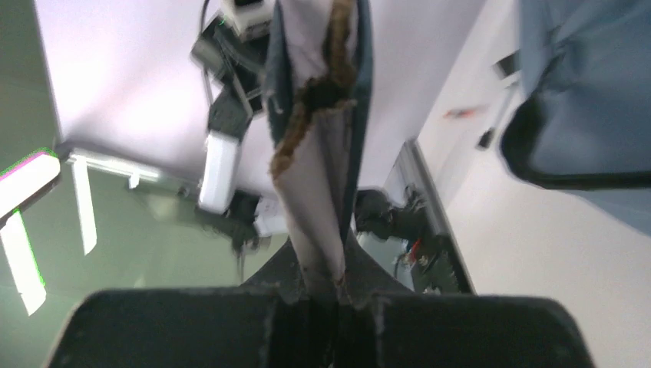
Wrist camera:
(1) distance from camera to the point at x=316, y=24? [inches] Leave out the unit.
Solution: 2.7
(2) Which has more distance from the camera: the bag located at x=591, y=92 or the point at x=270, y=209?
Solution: point at x=270, y=209
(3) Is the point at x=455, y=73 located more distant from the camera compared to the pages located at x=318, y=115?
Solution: yes
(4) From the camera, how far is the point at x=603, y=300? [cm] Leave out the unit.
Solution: 28.7
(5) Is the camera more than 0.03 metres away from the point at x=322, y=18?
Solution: yes
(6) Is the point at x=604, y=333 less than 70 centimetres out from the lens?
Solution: yes
